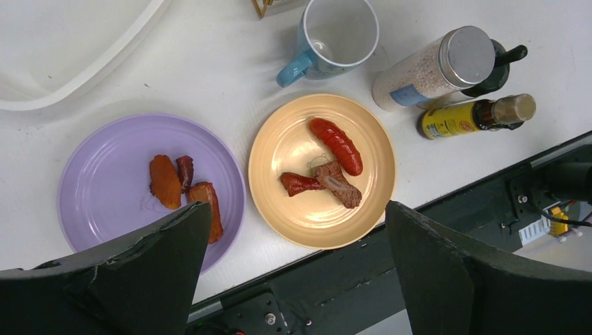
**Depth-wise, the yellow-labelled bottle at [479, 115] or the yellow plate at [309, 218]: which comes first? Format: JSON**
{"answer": "yellow-labelled bottle"}

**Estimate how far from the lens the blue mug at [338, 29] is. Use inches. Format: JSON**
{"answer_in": 14.3}

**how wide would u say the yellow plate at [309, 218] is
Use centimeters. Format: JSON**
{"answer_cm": 19.7}

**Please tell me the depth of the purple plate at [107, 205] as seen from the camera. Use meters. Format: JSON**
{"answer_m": 0.345}

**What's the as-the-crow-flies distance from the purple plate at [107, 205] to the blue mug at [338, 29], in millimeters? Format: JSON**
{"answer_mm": 340}

